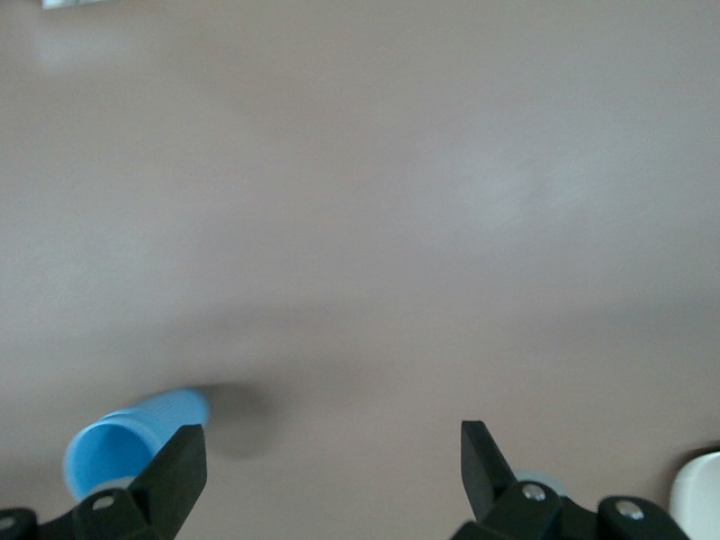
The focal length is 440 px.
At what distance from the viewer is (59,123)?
476mm

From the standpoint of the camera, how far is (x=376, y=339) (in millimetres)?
475

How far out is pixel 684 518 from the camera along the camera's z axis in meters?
0.44

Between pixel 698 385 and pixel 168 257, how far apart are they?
23.25 inches

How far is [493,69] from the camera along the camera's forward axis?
452 mm

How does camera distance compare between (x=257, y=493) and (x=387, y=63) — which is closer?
(x=387, y=63)

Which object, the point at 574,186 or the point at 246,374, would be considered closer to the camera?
the point at 574,186

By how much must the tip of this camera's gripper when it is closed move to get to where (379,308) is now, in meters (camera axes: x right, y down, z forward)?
(0.029, -0.020, 0.309)

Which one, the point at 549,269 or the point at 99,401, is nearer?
the point at 549,269

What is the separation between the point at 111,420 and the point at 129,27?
1.329 feet

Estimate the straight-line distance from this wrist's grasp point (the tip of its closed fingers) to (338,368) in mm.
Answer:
319

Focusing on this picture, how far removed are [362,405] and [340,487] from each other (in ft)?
0.33

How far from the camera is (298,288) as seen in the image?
0.48 m

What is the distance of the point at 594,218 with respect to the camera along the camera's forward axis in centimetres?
45.6

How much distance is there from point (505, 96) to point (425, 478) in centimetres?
42.3

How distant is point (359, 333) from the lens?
0.48m

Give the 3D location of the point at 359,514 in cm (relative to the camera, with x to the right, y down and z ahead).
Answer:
(-0.4, 27.5, 48.9)

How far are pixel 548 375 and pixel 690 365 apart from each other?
0.491 ft

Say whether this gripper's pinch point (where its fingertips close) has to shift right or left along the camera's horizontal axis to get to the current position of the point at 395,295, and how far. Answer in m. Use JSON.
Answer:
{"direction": "right", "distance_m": 0.046}

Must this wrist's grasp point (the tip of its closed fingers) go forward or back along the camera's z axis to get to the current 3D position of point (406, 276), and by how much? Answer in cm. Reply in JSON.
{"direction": "forward", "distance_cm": 30.5}

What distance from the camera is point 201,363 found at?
0.49 meters

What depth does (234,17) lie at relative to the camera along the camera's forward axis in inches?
18.18

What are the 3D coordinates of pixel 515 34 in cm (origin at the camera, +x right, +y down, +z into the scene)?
(15.9, -24.7, 44.9)

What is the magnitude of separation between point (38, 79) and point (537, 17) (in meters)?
0.54

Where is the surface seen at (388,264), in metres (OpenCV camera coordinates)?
(0.028, -0.007, 0.469)
